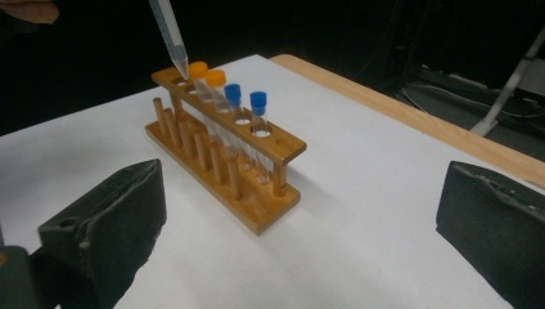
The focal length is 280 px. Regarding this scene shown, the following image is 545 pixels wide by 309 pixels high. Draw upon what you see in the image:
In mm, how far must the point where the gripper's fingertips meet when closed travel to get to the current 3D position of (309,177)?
244

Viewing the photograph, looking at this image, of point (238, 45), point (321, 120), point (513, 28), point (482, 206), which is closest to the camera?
point (482, 206)

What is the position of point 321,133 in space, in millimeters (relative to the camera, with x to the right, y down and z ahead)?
(76, -32, 422)

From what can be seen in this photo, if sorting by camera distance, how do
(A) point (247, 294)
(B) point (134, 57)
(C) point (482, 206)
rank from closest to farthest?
(C) point (482, 206) → (A) point (247, 294) → (B) point (134, 57)

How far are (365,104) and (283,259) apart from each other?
36.1 cm

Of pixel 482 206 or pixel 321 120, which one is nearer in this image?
pixel 482 206

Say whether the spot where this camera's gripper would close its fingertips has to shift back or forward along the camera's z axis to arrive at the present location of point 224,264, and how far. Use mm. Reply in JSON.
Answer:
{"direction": "forward", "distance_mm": 151}

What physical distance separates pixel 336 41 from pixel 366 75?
24.8 cm

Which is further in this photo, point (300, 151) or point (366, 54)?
point (366, 54)

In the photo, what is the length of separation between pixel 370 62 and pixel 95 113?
1380 mm

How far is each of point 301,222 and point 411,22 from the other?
151.5 centimetres

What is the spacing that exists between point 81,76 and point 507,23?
218.7cm

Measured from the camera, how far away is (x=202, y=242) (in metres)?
0.280

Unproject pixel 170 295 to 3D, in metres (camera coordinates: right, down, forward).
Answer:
(-0.088, 0.122, 0.241)

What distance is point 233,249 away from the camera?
10.84 inches

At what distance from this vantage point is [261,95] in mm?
262

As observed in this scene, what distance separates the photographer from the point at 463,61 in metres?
1.861

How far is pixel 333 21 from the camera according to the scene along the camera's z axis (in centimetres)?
146.9

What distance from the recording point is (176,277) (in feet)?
0.831

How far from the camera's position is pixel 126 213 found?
0.226 feet

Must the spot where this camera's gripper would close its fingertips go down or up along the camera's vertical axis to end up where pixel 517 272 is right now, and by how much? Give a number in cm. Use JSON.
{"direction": "down", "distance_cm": 1.9}

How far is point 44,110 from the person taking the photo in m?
0.880

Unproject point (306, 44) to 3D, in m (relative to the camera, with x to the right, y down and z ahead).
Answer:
(0.204, -0.641, 1.619)

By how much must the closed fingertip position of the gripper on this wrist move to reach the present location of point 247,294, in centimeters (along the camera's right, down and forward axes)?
(-3.0, 11.4, 13.1)

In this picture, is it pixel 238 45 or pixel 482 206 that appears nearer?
pixel 482 206

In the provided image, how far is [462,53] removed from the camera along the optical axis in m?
1.844

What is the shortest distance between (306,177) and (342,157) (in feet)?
0.214
